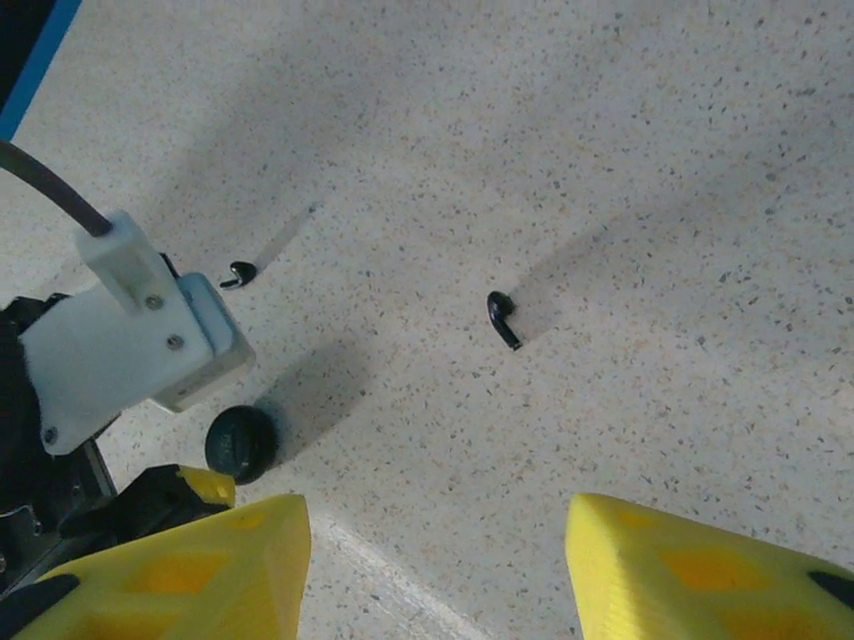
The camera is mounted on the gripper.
Reading the image from its top edge downward, does the dark earbud @ <502, 322> come after the black cap @ <242, 443>? No
If the dark earbud @ <502, 322> were moved to the other side of the black cap @ <242, 443>, which way would it travel in the picture, left or right? Left
To swap the dark earbud @ <502, 322> and the black cap @ <242, 443>, which way should someone at the camera slide the black cap @ <242, 443>, left or right? Right
Counting pixel rows from the top of the image, which of the dark earbud @ <502, 322> or the black cap @ <242, 443> has the higher row index? The black cap
